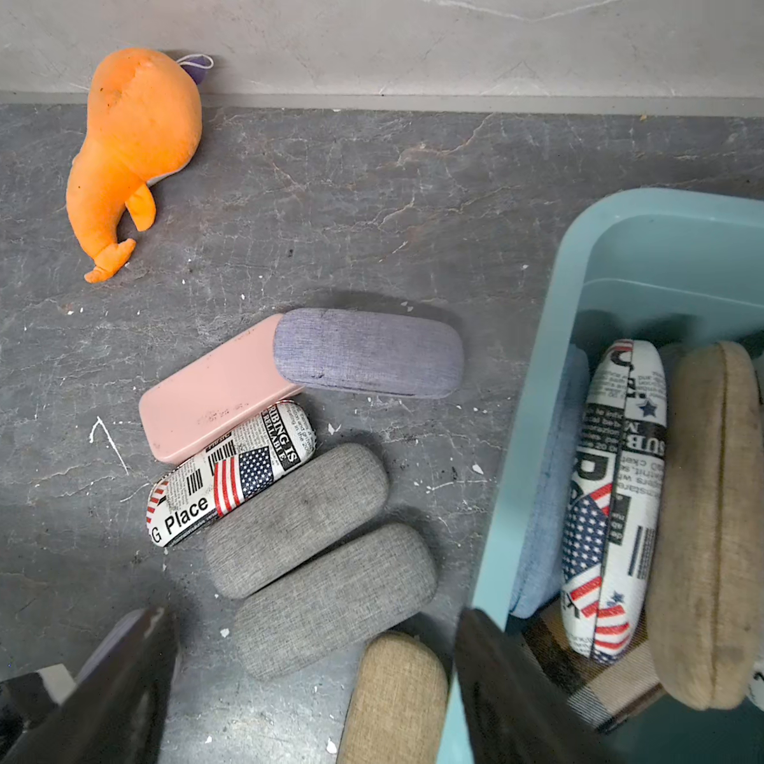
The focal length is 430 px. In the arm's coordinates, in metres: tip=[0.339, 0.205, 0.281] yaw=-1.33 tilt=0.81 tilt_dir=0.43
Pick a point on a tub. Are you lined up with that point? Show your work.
Tub: pixel (724, 218)
Where the gripper would land if lowered vertically: (384, 566)
Gap right in the image ≈ 0.165 m
Gap up in the image ≈ 0.146 m
Image right, in the arm's axes = (cos(yaw), sin(yaw)) = (cos(-1.33), sin(-1.33)) = (0.238, -0.971)
Image up, in the arm's axes = (-sin(yaw), cos(yaw)) = (0.971, 0.238)
Move = gap right × image right + gap up × image up = 0.165 × (0.238, -0.971) + 0.146 × (0.971, 0.238) = (0.181, -0.125) m
New position = tip + move = (0.339, 0.205) + (0.181, -0.125) = (0.520, 0.080) m
Distance to move = √(0.181² + (-0.125)²) = 0.220 m
Lined up (within 0.02 m)? 0.220 ≥ 0.02, so no
